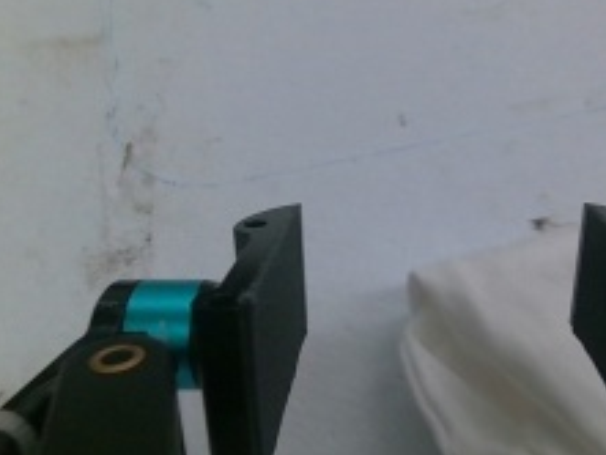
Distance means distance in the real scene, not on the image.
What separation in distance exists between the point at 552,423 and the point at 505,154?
0.09 metres

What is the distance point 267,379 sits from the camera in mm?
84

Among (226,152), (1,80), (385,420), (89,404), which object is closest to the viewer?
(89,404)

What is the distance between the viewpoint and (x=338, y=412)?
13.8cm

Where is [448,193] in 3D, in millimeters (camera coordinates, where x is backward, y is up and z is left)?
(-174, 10, -44)

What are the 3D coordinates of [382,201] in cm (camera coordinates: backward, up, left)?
(-17.4, 0.8, -2.4)

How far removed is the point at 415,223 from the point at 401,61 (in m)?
0.07

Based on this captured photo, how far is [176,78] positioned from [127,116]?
0.02 metres

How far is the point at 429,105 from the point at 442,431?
4.30 inches

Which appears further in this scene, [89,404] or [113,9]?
[113,9]

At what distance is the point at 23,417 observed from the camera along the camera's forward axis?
0.07 m

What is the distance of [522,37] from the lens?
214 millimetres

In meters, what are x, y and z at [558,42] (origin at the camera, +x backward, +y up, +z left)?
(-0.211, 0.069, -0.094)

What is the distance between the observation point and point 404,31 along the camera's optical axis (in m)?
0.22

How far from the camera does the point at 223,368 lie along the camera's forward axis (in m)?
0.08

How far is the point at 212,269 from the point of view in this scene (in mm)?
165

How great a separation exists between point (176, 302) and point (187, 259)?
0.278ft

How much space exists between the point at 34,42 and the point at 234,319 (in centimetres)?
19.1

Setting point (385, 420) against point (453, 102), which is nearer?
point (385, 420)

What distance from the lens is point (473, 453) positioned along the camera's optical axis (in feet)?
0.42

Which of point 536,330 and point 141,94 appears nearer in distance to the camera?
point 536,330

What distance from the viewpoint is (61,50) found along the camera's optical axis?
0.23 m

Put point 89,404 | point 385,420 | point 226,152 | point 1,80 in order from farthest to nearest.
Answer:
point 1,80 → point 226,152 → point 385,420 → point 89,404
